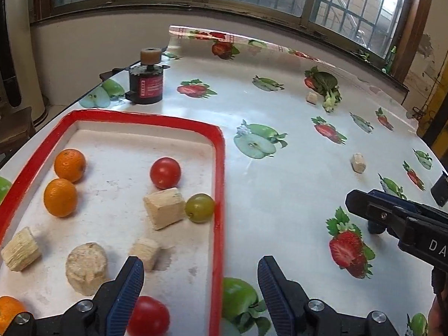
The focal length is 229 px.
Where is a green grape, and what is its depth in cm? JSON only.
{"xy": [199, 209], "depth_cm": 20.0}
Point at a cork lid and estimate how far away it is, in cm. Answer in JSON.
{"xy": [150, 56], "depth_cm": 28.8}
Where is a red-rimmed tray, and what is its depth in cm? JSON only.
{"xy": [219, 195], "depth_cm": 20.7}
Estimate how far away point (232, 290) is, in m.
0.177
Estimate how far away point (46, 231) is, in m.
0.179
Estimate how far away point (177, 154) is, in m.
0.266
